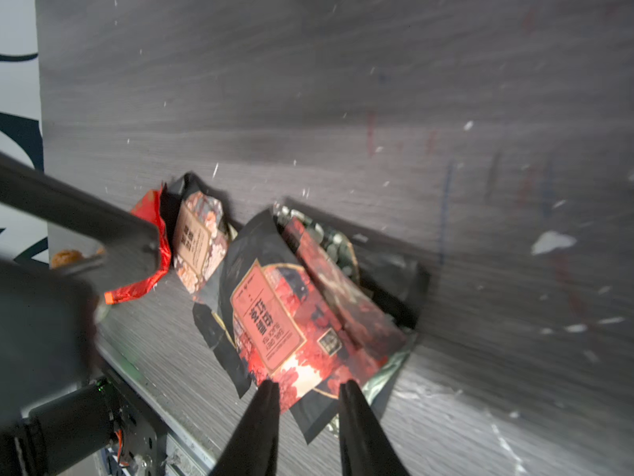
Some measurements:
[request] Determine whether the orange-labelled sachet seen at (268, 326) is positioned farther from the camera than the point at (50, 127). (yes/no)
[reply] no
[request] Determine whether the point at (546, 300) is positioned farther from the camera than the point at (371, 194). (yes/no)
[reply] no
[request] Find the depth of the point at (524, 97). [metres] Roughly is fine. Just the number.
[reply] 0.09
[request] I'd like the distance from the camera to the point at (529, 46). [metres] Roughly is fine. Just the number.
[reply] 0.09
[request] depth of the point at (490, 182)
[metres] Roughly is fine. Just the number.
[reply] 0.10
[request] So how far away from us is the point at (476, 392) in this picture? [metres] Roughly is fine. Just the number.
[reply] 0.11
